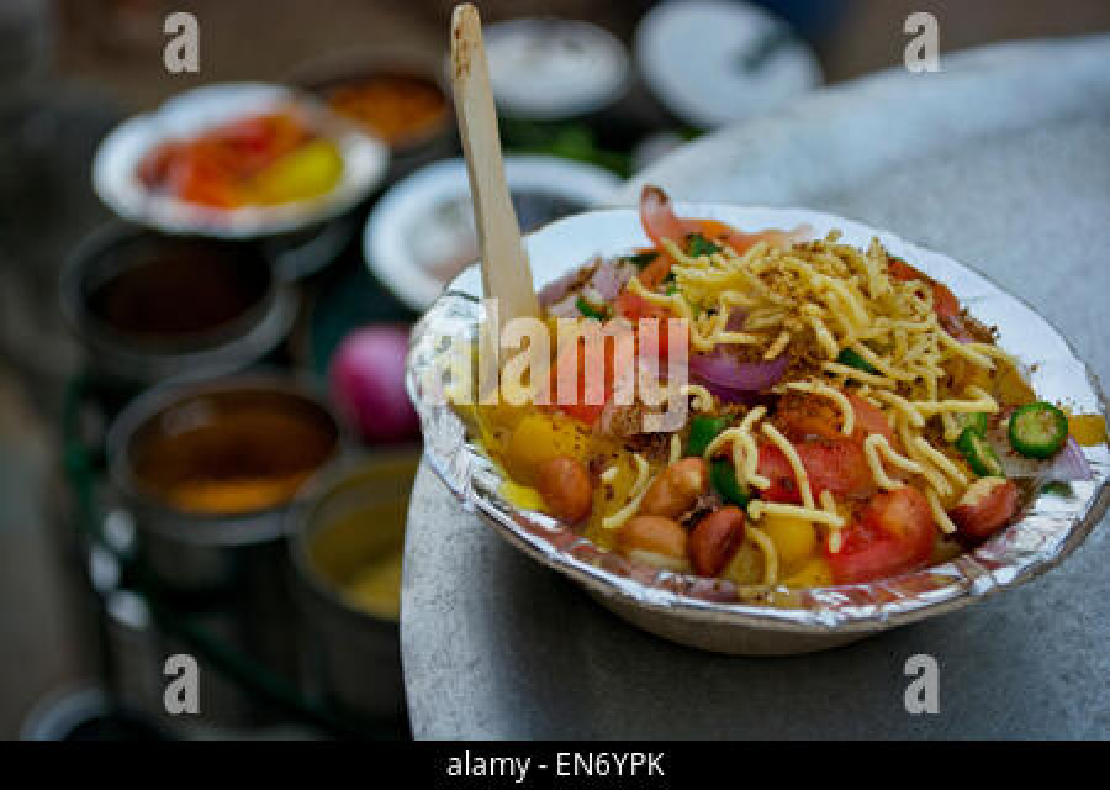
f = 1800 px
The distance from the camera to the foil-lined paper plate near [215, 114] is 89.9cm.
